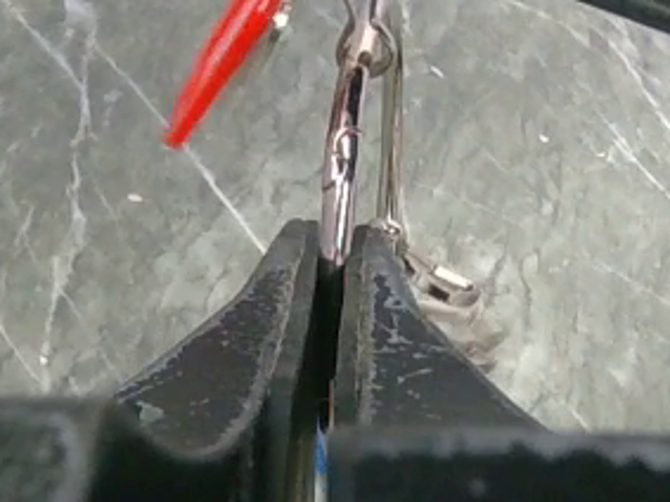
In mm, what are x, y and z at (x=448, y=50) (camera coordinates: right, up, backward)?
(63, 111, -503)

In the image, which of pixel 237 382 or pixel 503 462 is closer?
pixel 503 462

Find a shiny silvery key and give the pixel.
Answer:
[339, 136]

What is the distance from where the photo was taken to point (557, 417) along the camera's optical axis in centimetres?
39.5

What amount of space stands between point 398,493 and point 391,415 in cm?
4.4

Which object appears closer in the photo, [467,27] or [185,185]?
[185,185]

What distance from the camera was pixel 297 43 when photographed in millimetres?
465

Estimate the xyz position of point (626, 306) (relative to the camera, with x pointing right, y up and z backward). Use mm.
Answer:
(139, -26, -442)

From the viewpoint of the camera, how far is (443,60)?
498 millimetres

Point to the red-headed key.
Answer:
[245,27]

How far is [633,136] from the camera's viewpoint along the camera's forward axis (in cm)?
51.8

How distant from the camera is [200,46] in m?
0.441

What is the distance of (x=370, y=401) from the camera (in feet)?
0.268

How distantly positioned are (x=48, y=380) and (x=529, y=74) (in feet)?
1.031

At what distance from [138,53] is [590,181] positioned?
0.786ft

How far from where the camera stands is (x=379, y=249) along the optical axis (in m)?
0.129

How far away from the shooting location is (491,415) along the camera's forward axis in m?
0.078

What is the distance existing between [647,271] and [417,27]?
18.0 centimetres

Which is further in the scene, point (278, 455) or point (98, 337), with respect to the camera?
point (98, 337)
